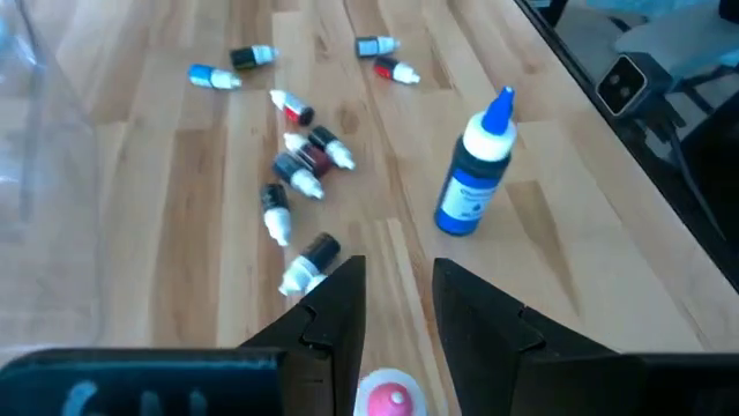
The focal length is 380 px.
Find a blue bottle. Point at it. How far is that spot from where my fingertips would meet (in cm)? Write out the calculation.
Where the fingertips would meet: at (407, 276), depth ≈ 11.0 cm
Blue bottle: at (473, 173), depth ≈ 22.6 cm
Forward = object depth − fingertip depth = 22.6 − 11.0 = 11.6 cm
Right of the fingertips ≈ 5.1 cm
Down from the fingertips ≈ -4.2 cm
Distance = √(forward² + right² + down²) = √(11.6² + 5.1² + (-4.2)²) = 13.3 cm
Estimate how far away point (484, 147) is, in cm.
21.4
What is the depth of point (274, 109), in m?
0.356
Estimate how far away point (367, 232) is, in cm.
28.3
